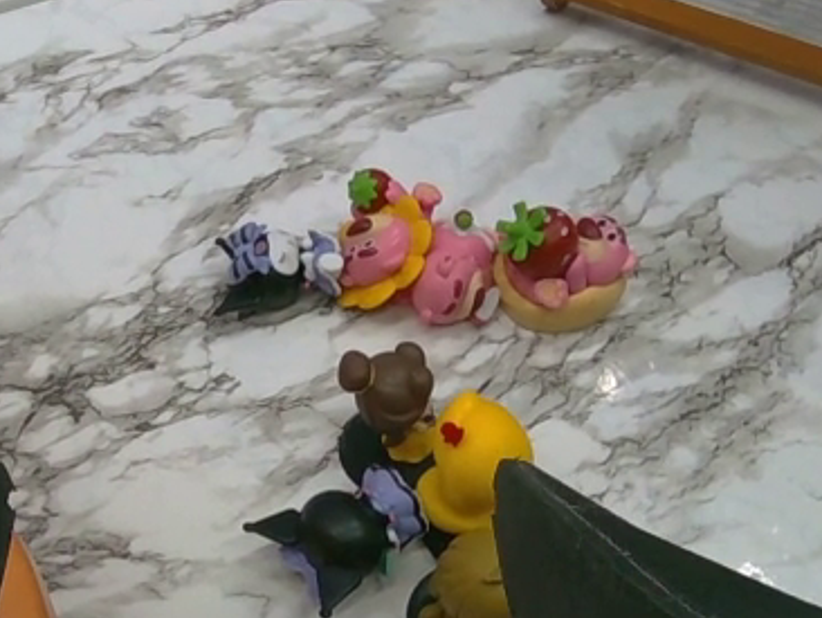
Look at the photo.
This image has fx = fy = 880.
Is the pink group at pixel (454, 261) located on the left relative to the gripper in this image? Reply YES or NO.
NO.

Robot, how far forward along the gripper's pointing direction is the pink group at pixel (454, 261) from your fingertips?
Roughly 20.7 cm ahead of the tips.

